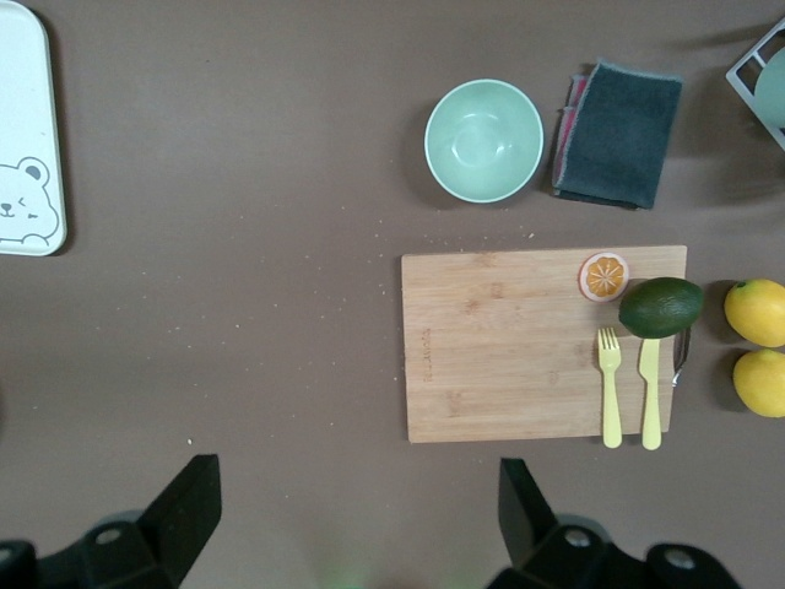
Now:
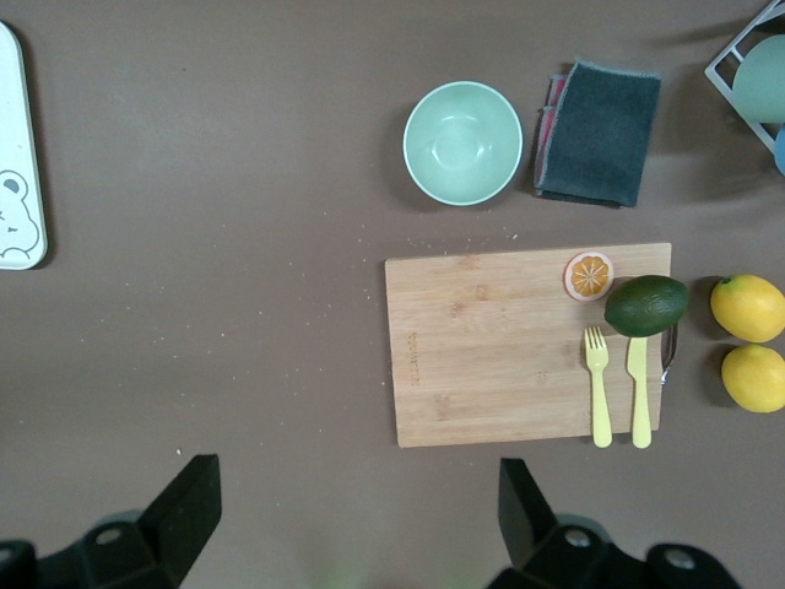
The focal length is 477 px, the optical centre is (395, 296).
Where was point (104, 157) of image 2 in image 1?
[126, 146]
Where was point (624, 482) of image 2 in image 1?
[633, 484]
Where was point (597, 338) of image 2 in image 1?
[611, 338]
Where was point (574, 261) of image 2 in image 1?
[590, 262]
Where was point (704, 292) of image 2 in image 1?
[719, 296]
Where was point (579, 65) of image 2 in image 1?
[601, 66]
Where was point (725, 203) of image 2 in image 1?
[742, 207]
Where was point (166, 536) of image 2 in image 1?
on the gripper
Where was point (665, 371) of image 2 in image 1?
[677, 373]
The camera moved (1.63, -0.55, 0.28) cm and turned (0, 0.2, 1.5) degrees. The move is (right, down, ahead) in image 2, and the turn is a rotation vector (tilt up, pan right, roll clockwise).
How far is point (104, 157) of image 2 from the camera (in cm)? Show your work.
In image 1: (126, 146)
Lens distortion: small
Corrected for the turn = (126, 146) rotated by (0, -0.2, -1.5) degrees = (120, 153)
Parallax in x = 120 - 104 = 16 px
Pixels from centre = 120 - 395 = -275 px
Depth = (focal length * move right - pixels from centre * move ahead) / parallax = (477 * 1.63 - (-275) * 0.28) / 16 = (777.51 - (-77)) / 16 = 854.51 / 16 = 53.4 cm
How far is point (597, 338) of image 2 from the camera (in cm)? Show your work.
In image 1: (611, 338)
Lens distortion: small
Corrected for the turn = (611, 338) rotated by (0, -0.2, -1.5) degrees = (610, 332)
Parallax in x = 610 - 597 = 13 px
Pixels from centre = 610 - 395 = 215 px
Depth = (focal length * move right - pixels from centre * move ahead) / parallax = (477 * 1.63 - 215 * 0.28) / 13 = (777.51 - 60.2) / 13 = 717.31 / 13 = 55.2 cm
